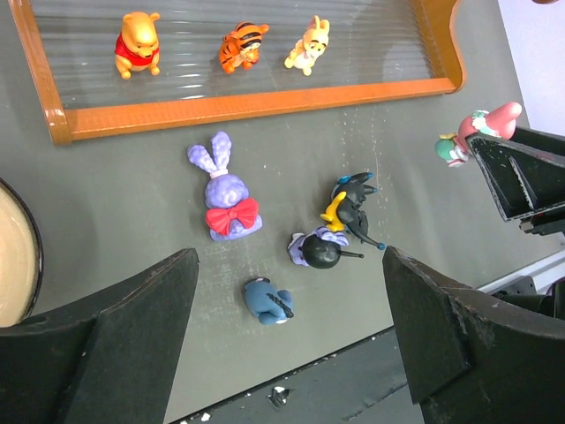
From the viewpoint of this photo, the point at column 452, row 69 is 473 mm away.
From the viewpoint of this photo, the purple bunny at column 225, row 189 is 280 mm away.
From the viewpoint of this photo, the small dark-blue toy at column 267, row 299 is 279 mm away.
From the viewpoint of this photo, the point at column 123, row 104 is 276 mm away.
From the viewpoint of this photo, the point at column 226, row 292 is 297 mm away.
